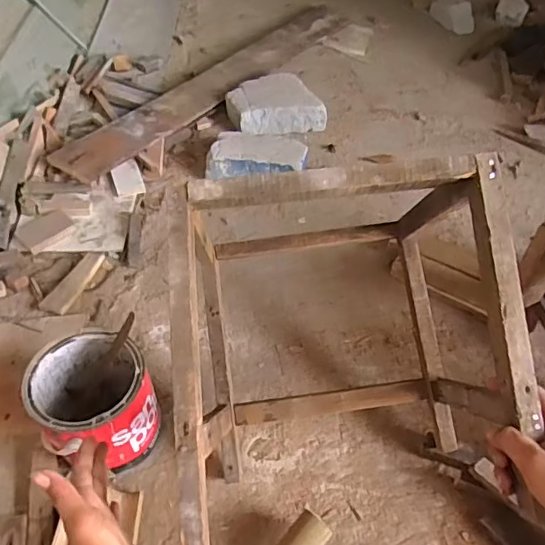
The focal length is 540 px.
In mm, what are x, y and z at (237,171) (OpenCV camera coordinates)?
(-75, -215, 1149)

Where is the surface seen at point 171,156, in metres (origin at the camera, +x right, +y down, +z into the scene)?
(-0.230, -0.266, 1.232)

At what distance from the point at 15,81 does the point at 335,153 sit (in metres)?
0.759

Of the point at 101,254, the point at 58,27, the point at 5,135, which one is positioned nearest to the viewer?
the point at 101,254

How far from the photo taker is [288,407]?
29.83 inches

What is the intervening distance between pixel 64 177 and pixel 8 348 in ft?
1.367

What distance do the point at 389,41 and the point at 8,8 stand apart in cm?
103.2

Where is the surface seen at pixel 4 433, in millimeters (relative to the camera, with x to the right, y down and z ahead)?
(-394, 236, 788)

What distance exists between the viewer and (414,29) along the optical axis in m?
1.657

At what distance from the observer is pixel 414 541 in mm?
707

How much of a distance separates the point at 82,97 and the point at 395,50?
88.9 centimetres

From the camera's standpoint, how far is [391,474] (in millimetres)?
768

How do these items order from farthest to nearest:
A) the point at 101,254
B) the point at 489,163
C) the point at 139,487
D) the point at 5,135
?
the point at 5,135 → the point at 101,254 → the point at 139,487 → the point at 489,163

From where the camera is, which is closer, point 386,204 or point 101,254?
point 101,254

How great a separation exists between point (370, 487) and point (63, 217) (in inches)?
30.31

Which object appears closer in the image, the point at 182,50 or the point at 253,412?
the point at 253,412

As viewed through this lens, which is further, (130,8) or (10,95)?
(130,8)

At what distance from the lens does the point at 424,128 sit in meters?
1.340

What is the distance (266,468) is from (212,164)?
65.3 cm

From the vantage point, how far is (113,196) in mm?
1126

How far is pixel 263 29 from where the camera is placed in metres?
1.640

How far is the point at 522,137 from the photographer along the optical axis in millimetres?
1294

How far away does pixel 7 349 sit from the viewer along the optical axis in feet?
2.880
